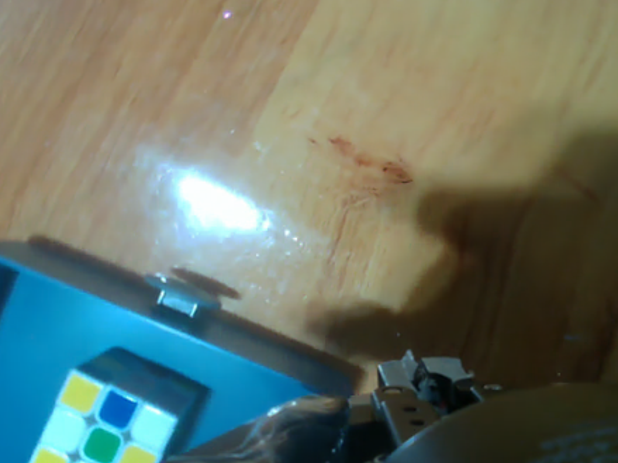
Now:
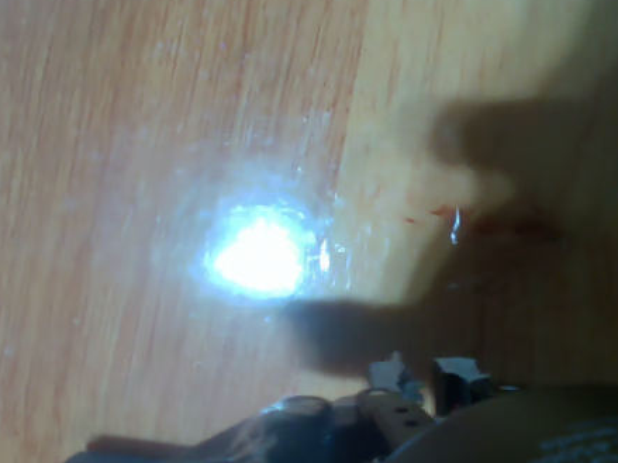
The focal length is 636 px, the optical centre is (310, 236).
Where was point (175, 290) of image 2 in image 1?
[129, 141]
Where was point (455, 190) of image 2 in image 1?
[349, 128]
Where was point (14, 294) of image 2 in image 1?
[7, 109]
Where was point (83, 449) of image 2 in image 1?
[24, 242]
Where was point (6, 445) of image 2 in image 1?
out of view
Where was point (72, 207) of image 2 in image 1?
[70, 58]
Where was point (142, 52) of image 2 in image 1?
out of view
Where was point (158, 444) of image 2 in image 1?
[83, 251]
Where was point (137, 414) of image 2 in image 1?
[73, 224]
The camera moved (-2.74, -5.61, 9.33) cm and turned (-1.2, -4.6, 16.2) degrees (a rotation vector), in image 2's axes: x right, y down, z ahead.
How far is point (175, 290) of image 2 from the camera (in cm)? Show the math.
In image 1: (129, 141)
Lens distortion: small
Corrected for the turn = (129, 141) rotated by (1.2, 4.6, -16.2) degrees = (161, 176)
Parallax in y = 176 − 290 = -114 px
Pixels from centre = 176 − 236 = -60 px
Depth = (focal length × move down − pixels from centre × move ahead) ÷ parallax = (636 × (-5.61) − (-60) × 9.33) ÷ (-114) = (-3567.96 − (-559.8)) ÷ (-114) = -3008.16 ÷ (-114) = 26.4 cm
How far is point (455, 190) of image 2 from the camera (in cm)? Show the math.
In image 1: (349, 128)
Lens distortion: small
Corrected for the turn = (349, 128) rotated by (1.2, 4.6, -16.2) degrees = (366, 100)
Parallax in y = 100 − 190 = -90 px
Pixels from centre = 100 − 236 = -136 px
Depth = (focal length × move down − pixels from centre × move ahead) ÷ parallax = (636 × (-5.61) − (-136) × 9.33) ÷ (-90) = (-3567.96 − (-1268.88)) ÷ (-90) = -2299.08 ÷ (-90) = 25.5 cm
